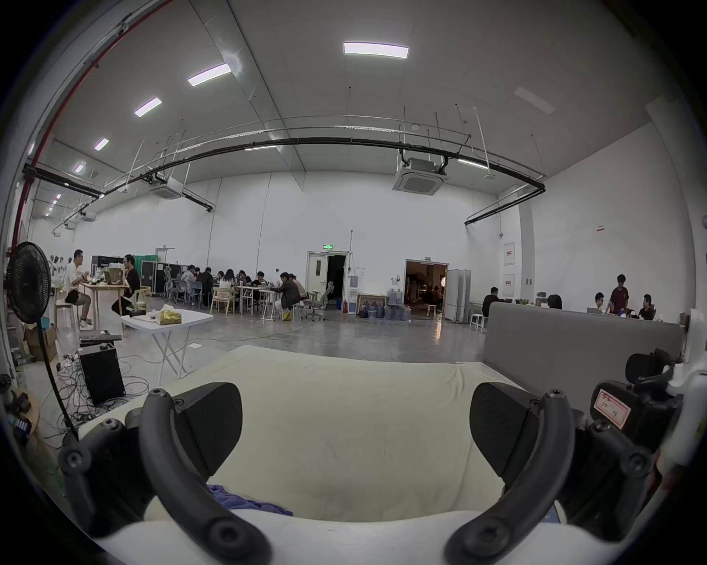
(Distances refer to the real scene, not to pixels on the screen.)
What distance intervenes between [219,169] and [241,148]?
4767 millimetres

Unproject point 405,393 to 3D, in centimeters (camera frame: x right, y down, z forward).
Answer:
(28.3, 60.9, 103.8)

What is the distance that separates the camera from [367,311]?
22.278 ft

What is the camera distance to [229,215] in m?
7.306

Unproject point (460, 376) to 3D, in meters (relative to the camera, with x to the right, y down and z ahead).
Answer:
(0.730, 0.638, 1.224)

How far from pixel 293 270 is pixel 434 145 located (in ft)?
20.350

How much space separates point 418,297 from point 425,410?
7.337 meters

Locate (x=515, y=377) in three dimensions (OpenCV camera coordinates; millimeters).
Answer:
(1065, 622, 1020)

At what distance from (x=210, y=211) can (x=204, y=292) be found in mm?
4401

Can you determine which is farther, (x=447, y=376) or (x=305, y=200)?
(x=305, y=200)

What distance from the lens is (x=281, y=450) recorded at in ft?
1.756

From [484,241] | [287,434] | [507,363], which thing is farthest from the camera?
[484,241]

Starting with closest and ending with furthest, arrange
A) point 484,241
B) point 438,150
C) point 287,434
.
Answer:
point 287,434 < point 438,150 < point 484,241

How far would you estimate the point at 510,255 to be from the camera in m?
6.672

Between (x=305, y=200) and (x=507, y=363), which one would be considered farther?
(x=305, y=200)

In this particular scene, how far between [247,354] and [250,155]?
7.377 meters

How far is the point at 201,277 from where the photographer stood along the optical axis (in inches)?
196.06

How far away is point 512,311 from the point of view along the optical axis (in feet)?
3.891

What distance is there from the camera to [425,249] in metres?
7.345

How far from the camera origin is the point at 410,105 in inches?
142.67

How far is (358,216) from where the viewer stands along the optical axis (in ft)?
24.084

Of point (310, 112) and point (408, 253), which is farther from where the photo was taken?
point (408, 253)

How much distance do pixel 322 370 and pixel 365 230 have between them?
659.0 centimetres
